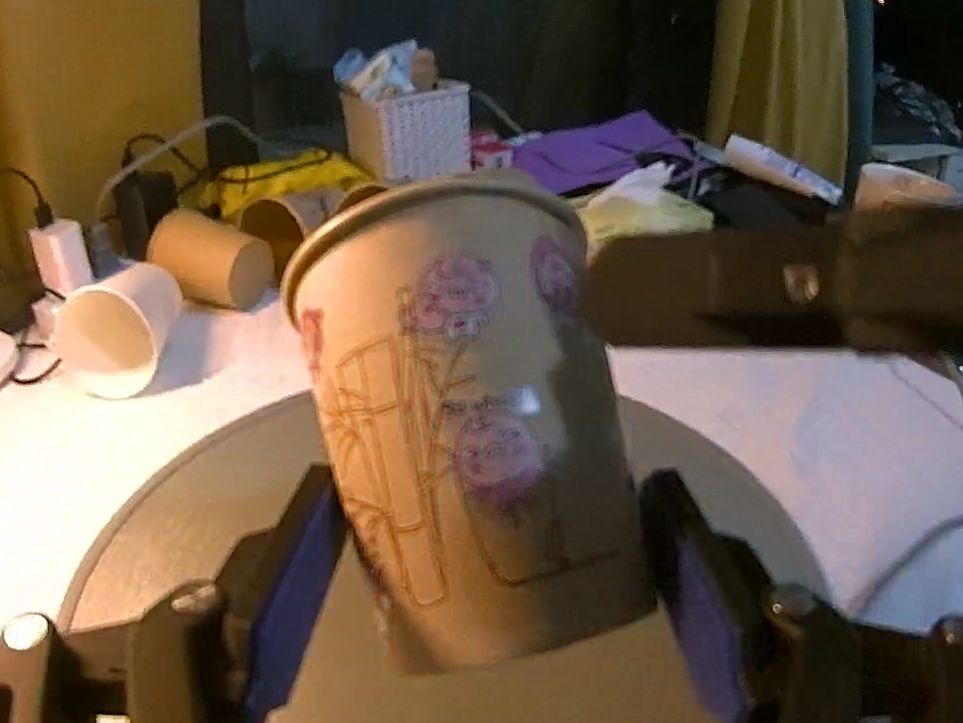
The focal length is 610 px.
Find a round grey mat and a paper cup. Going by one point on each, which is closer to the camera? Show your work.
Round grey mat: at (176, 542), depth ~ 23.1 cm
Paper cup: at (484, 423), depth ~ 10.1 cm
Comparison: 10.1 < 23.1
Closer: paper cup
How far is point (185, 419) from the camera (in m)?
0.311
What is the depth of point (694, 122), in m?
1.085
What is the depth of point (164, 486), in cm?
26.0
